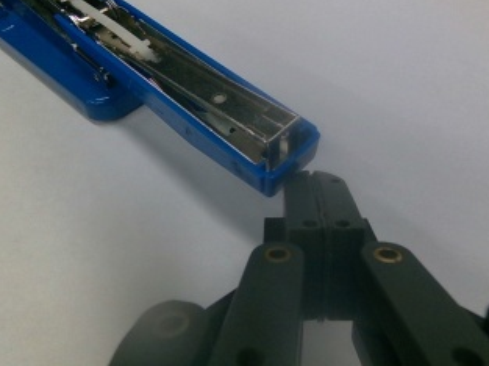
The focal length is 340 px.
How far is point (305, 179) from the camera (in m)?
0.096
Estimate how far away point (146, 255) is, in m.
0.114
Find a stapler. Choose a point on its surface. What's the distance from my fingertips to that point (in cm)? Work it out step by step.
Where the fingertips would meet: at (307, 197), depth ≈ 11.2 cm
Stapler: at (116, 64), depth ≈ 12.0 cm
Ahead = object depth - fingertip depth = 12.0 - 11.2 = 0.8 cm
Right of the fingertips ≈ -6.7 cm
Down from the fingertips ≈ -4.7 cm
Straight-line distance = √(ahead² + right² + down²) = √(0.8² + (-6.7)² + (-4.7)²) = 8.2 cm
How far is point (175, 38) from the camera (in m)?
0.125
